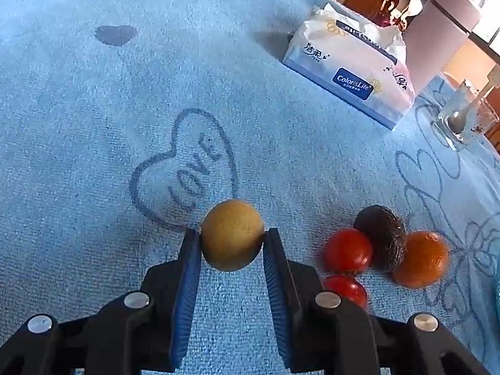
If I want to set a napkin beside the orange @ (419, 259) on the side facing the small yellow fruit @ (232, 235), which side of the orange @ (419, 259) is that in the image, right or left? left
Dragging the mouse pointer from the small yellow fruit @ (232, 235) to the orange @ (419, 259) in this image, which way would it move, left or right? right
